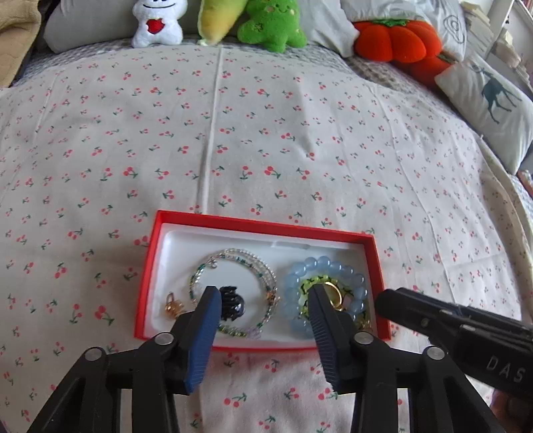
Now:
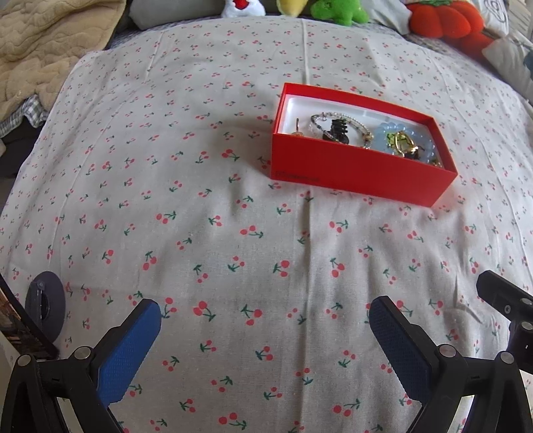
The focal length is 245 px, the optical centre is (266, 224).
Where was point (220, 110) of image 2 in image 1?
[95, 223]
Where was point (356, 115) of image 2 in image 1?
[263, 247]
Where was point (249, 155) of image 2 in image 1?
[124, 315]
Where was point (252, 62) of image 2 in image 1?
[144, 124]
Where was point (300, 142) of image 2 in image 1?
hidden
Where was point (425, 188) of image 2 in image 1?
hidden
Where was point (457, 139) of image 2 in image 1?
[401, 228]
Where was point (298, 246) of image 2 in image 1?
[192, 429]
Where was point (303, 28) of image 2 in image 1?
[218, 65]
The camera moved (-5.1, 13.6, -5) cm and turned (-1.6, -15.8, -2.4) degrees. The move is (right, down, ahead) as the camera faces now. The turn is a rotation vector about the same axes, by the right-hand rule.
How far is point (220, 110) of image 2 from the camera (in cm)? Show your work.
Match in image 1: (95, 223)
Lens distortion: too large to triangulate
Depth by eye ≈ 28.9 cm
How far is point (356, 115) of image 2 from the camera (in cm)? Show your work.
Match in image 1: (263, 247)
Lens distortion: too large to triangulate
Depth by eye ≈ 23.7 cm
